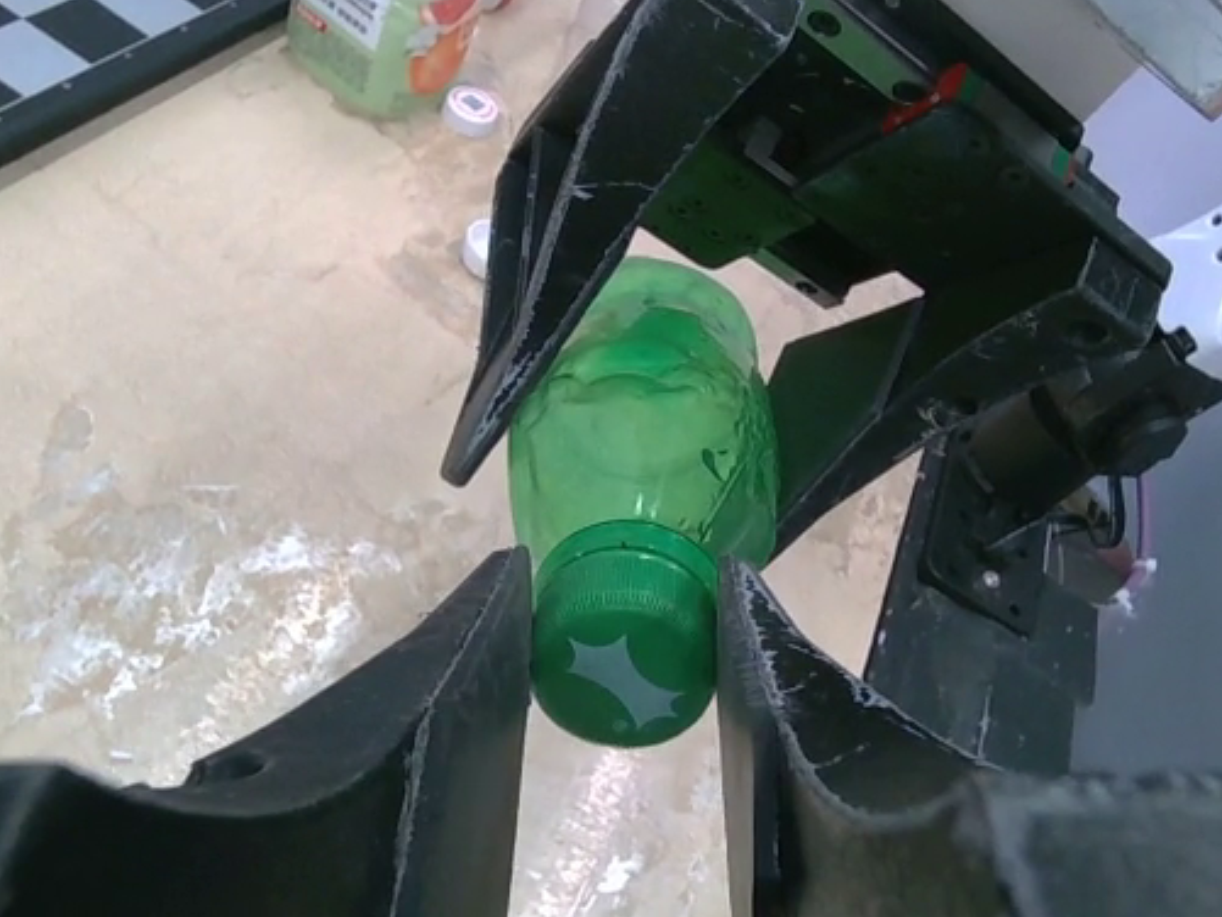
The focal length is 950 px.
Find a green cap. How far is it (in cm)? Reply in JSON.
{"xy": [628, 586], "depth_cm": 13.9}
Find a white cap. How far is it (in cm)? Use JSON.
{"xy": [471, 110], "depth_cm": 53.2}
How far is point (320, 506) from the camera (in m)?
0.372
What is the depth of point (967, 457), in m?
0.542
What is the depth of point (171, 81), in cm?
46.0
